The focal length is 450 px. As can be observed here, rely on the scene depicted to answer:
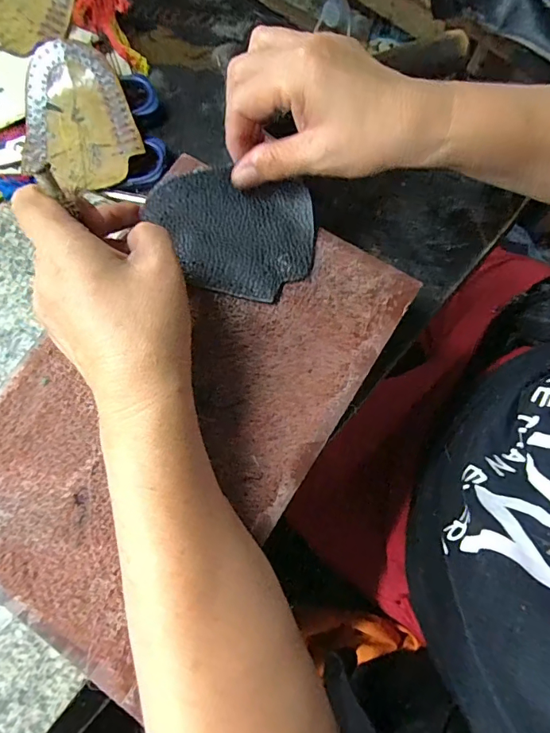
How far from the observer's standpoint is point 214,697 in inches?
6.94

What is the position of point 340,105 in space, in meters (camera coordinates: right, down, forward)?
(0.034, -0.135, 0.232)

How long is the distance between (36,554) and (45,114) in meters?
0.31

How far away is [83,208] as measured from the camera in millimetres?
222

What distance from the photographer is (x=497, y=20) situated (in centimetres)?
52.0

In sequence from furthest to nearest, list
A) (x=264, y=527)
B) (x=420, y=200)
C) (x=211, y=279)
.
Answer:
(x=420, y=200), (x=211, y=279), (x=264, y=527)

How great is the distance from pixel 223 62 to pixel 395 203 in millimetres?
170

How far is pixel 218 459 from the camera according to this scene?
0.25 metres

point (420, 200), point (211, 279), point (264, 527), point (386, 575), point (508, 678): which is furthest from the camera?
point (386, 575)

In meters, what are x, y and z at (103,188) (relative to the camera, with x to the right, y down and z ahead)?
(-0.126, -0.131, 0.329)

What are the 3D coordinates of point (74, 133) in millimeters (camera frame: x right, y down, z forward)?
(-151, -175, 336)

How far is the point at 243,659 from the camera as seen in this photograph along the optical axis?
0.611ft

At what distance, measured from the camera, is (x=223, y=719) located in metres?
0.17

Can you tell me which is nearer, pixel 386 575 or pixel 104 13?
pixel 104 13

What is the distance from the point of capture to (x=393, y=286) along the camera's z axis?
272 mm

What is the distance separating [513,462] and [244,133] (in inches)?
10.07

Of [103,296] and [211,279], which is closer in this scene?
[103,296]

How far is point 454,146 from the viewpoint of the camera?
0.804ft

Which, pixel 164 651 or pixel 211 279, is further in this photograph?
pixel 211 279

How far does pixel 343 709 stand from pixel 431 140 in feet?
1.48

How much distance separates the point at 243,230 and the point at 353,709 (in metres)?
0.41

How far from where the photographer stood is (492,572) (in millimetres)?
206

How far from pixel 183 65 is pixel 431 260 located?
26.1cm
